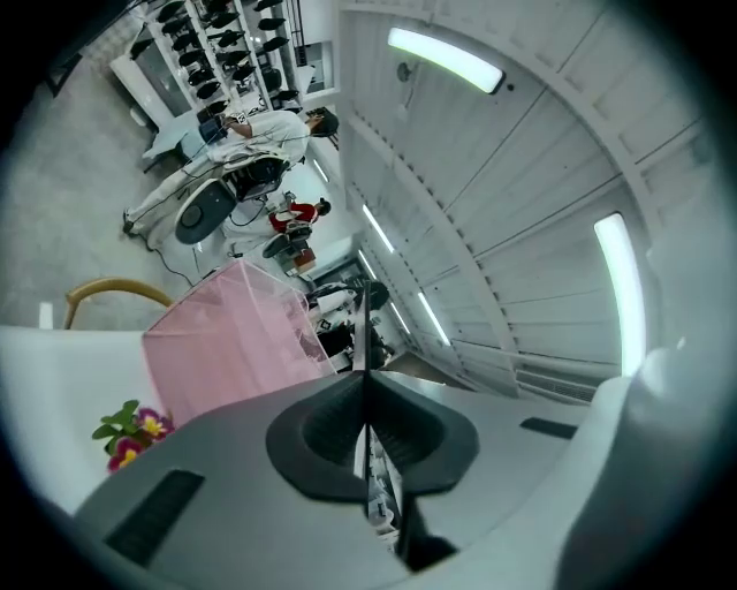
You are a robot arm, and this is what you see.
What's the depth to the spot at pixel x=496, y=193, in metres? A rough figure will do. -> 1.32 metres
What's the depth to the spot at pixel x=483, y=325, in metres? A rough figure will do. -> 2.51 metres
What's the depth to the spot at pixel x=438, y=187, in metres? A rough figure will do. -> 1.96 metres
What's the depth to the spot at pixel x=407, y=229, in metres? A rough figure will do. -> 3.24 metres
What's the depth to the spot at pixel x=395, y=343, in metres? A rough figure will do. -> 6.00 metres
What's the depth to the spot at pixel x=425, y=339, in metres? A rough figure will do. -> 5.24 metres
